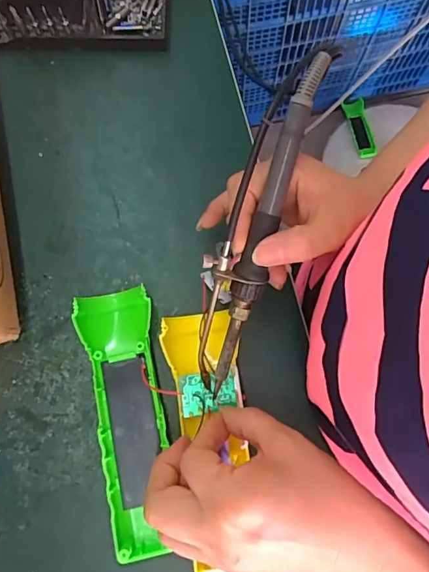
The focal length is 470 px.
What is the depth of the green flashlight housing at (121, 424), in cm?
31.3
